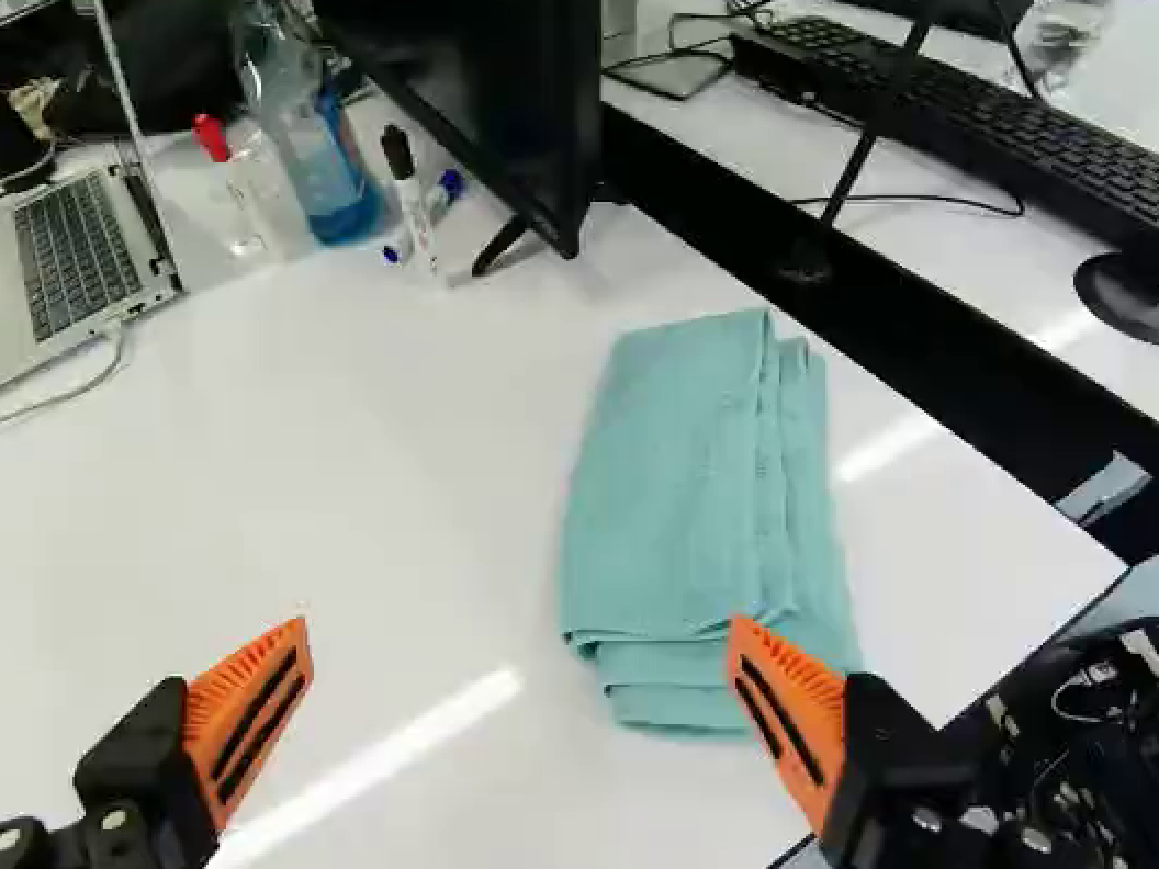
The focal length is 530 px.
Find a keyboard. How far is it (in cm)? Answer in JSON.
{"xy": [1017, 148], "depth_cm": 38.1}
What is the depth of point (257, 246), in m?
0.506
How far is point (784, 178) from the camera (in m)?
0.438
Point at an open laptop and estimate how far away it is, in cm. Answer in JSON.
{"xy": [62, 266], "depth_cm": 50.9}
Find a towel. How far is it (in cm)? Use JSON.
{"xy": [701, 510], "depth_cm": 27.7}
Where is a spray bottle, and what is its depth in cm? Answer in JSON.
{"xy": [312, 156], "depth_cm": 42.5}
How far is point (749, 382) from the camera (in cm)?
30.5
